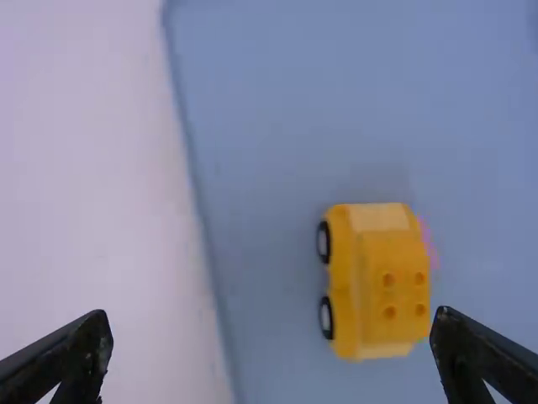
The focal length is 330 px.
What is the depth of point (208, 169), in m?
0.226
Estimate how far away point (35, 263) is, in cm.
21.7
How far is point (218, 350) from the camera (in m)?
0.223
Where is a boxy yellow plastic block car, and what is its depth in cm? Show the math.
Pixel: (374, 309)
Edges: (330, 282), (429, 280)
Size in the image = sqrt((429 - 330)^2 + (282 - 280)^2) = 99 px
True size ≈ 5.7 cm
Distance from the camera = focal length * true size / size in the image = 330 * 5.7 / 99 = 19.0 cm
